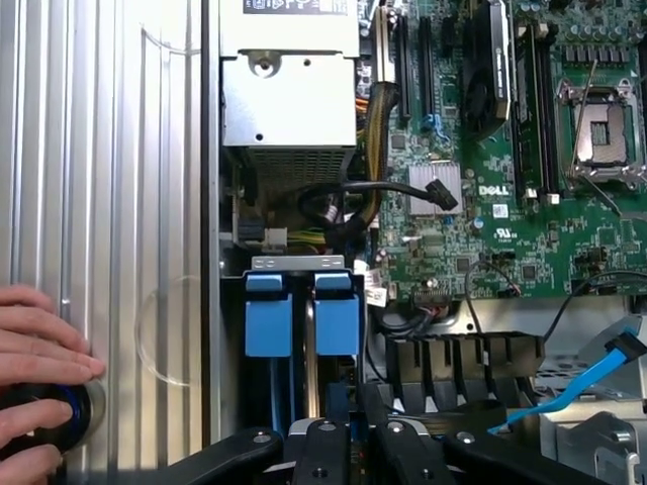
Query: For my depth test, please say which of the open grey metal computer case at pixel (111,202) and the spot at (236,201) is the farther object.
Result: The more distant is the open grey metal computer case at pixel (111,202).
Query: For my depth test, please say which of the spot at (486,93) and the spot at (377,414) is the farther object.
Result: The more distant is the spot at (486,93).
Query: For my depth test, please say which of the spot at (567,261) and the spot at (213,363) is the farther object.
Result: The more distant is the spot at (567,261).
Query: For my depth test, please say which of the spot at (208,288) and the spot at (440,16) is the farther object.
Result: The more distant is the spot at (440,16).
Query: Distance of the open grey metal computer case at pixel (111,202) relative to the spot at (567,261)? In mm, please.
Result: About 405 mm, straight-line.
